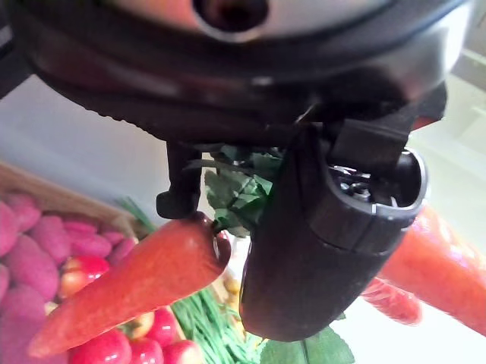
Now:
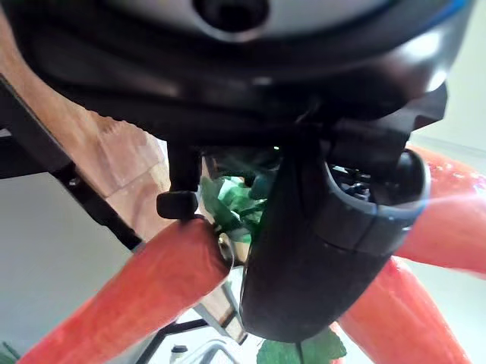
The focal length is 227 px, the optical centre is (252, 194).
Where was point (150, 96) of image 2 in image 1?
on the gripper
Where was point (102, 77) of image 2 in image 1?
on the gripper
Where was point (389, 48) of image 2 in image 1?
on the gripper
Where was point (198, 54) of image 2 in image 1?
on the gripper
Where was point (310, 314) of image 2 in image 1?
on the gripper
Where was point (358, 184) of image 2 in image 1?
on the gripper
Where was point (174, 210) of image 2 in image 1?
on the gripper
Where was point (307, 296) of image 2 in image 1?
on the gripper
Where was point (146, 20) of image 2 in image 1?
on the gripper
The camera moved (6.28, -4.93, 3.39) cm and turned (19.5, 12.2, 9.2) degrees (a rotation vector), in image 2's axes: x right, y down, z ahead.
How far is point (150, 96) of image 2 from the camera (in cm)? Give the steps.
Match in image 1: it moves with the camera, so can't triangulate
Depth by eye ≈ 5.0 cm
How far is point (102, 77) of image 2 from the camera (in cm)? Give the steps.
Match in image 1: it moves with the camera, so can't triangulate
Depth by eye ≈ 4.8 cm
